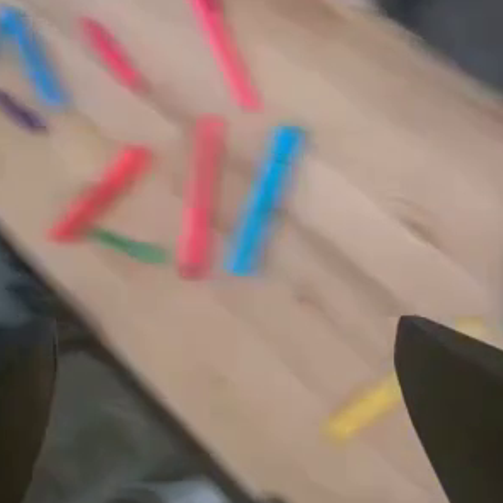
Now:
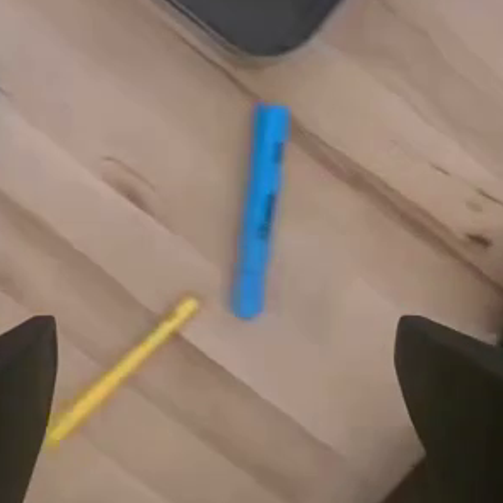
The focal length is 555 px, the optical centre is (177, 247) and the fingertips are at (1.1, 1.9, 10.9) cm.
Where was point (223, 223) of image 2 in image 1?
out of view
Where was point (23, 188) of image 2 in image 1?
[325, 223]
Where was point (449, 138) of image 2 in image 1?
out of view
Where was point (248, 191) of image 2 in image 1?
out of view
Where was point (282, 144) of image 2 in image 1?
out of view
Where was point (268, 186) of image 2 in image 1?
out of view
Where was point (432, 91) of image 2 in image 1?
out of view
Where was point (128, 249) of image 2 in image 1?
[414, 276]
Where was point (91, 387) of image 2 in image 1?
[367, 391]
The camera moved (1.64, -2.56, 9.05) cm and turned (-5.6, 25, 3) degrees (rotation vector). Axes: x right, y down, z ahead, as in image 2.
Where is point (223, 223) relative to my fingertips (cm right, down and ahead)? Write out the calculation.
Match in image 1: out of view, so can't triangulate
Depth by eye ≈ 32.5 cm
Right of the camera = (x - centre x) * depth / focal length = (223 - 177) * 32.5 / 555 = 2.7 cm
Down from the camera = (y - centre y) * depth / focal length = (223 - 247) * 32.5 / 555 = -1.4 cm
From the fingertips = (right, down, depth) - fingertips = (2.7, -1.4, 32.5) - (1.1, 1.9, 10.9) = (1.6, -3.3, 21.6) cm
Between the fingers? no
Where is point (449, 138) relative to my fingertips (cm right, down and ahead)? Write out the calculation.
Match in image 1: out of view, so can't triangulate
Depth by eye ≈ 31.2 cm
Right of the camera ≈ 15.5 cm
Down from the camera ≈ -6.2 cm
From the fingertips = (right, down, depth) - fingertips = (15.5, -6.2, 31.2) - (1.1, 1.9, 10.9) = (14.4, -8.1, 20.3) cm
Between the fingers? no
